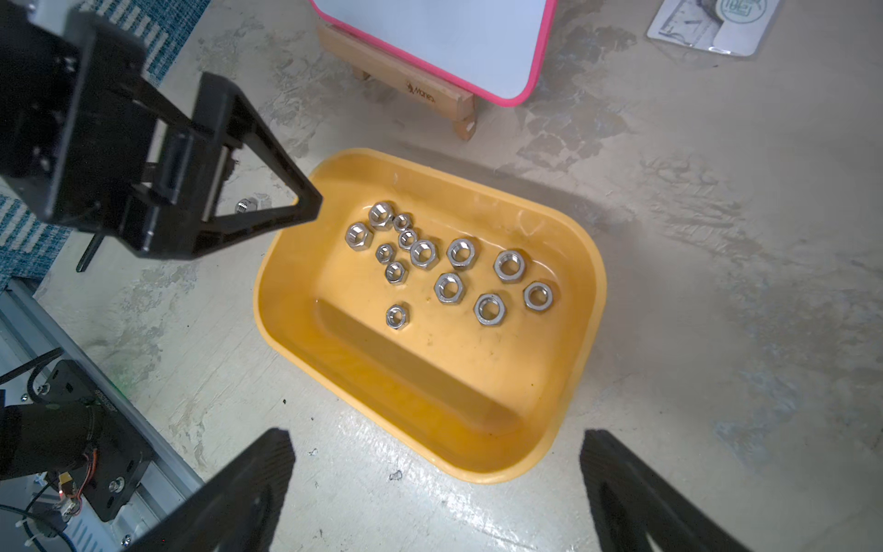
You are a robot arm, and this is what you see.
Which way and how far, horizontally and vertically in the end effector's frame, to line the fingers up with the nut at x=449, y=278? 0.9 centimetres right; 3.6 centimetres down
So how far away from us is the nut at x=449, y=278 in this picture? 27.0 centimetres
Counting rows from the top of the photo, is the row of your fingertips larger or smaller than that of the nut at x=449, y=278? larger
